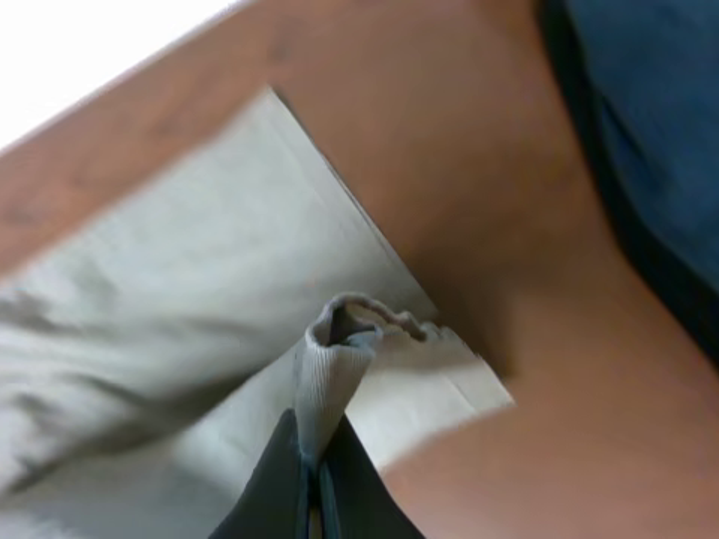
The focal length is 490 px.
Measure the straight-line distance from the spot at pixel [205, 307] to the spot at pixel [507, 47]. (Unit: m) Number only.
0.297
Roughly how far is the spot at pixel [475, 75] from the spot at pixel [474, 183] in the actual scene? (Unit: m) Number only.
0.087
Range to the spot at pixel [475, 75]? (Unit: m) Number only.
0.363
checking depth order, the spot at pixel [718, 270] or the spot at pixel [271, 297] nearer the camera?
spot at pixel [718, 270]
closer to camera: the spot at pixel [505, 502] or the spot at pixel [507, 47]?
spot at pixel [505, 502]
